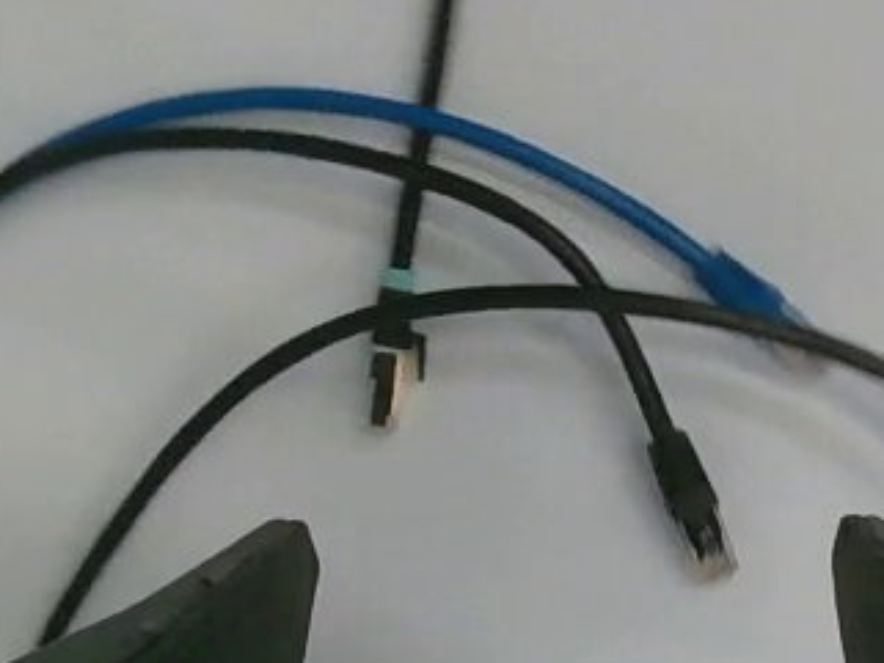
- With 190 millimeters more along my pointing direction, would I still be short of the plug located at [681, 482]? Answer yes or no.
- No.
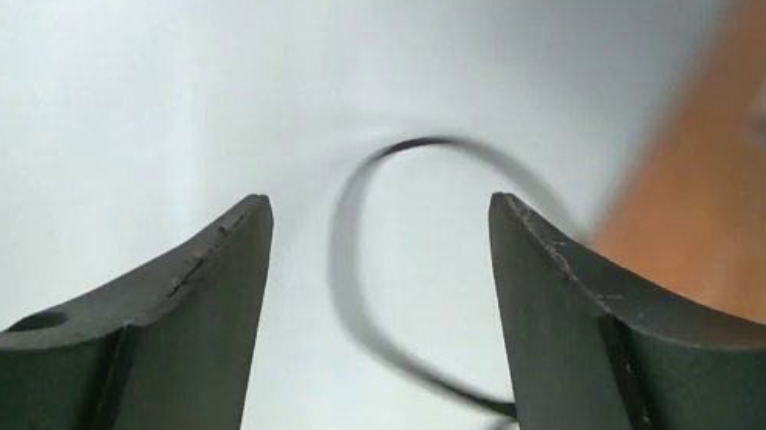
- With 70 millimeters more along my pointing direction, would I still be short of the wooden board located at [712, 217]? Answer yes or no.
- Yes.
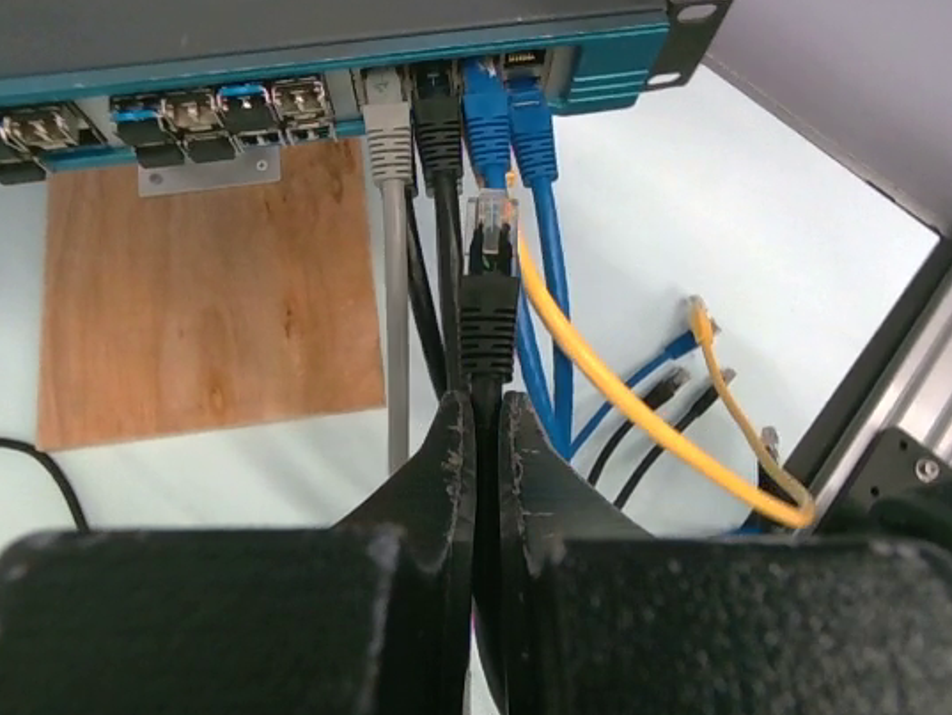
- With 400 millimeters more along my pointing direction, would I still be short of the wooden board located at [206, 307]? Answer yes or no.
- No.
